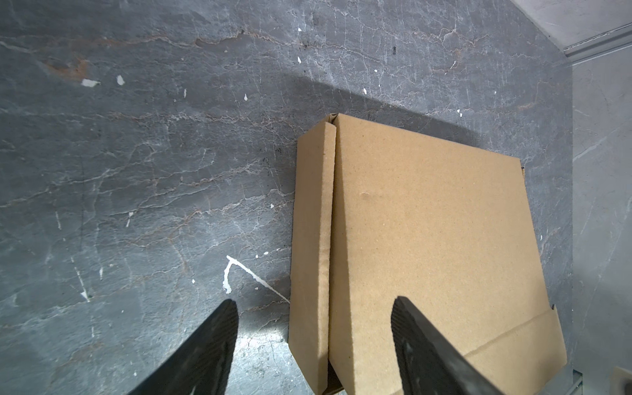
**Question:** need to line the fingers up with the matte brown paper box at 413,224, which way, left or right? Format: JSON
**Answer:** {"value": "right"}

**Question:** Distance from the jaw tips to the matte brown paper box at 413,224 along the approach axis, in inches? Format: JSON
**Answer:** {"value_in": 2.7}

